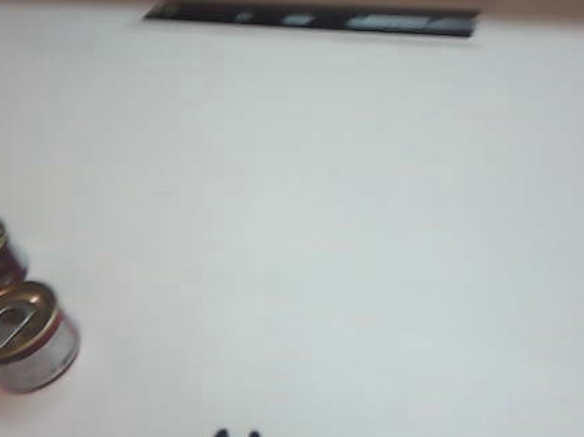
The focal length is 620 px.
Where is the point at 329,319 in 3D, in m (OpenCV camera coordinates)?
(0.022, 0.060, 0.365)

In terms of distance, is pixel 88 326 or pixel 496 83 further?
pixel 496 83

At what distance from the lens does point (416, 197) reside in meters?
0.434

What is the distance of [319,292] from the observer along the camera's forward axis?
0.381 meters

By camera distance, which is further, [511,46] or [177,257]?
[511,46]

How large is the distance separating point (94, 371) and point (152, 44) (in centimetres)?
42.4

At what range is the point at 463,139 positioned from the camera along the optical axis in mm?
476

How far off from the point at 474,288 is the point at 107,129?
1.167ft

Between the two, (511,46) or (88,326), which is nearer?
(88,326)

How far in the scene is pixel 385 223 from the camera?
418 millimetres

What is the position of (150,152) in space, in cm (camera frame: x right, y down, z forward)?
(-11.9, -5.5, 52.1)

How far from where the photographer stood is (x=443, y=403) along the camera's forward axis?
316 mm

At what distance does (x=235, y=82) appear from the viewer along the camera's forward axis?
1.937 ft

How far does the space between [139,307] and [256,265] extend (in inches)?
3.10

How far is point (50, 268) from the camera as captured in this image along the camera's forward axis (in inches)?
17.00

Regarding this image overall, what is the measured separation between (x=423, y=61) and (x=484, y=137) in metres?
0.130

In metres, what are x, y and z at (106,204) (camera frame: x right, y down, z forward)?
(-0.142, -0.011, 0.476)

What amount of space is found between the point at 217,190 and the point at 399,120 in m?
0.161

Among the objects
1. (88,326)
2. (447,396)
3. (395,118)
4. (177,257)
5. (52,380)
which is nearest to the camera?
(447,396)

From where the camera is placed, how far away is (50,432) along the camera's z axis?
336mm

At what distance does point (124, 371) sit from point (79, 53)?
44.5 centimetres

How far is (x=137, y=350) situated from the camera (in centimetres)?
36.8

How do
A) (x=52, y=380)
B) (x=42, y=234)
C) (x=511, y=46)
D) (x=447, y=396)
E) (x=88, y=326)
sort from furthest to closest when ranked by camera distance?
1. (x=511, y=46)
2. (x=42, y=234)
3. (x=88, y=326)
4. (x=52, y=380)
5. (x=447, y=396)
